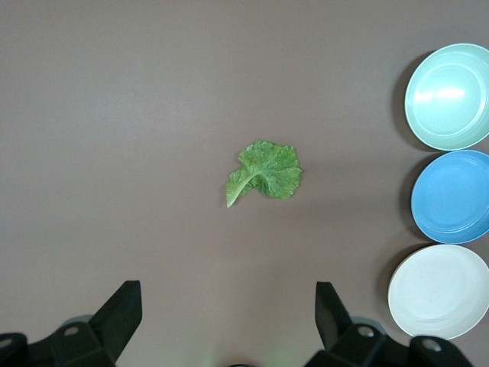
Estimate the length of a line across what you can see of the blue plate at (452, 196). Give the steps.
Actual span ≈ 19.4 cm
Edges: (449, 152), (449, 243)
Span in pixels = 243 - 152 = 91 px
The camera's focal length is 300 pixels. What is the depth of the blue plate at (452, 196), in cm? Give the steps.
Distance from the camera = focal length · actual span / span in pixels = 300 · 19.4 / 91 = 64.0 cm
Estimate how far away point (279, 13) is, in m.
0.56
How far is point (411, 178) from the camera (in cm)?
62.0
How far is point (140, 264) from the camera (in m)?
0.65
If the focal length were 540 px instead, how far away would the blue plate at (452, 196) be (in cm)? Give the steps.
Distance from the camera = focal length · actual span / span in pixels = 540 · 19.4 / 91 = 115.1 cm
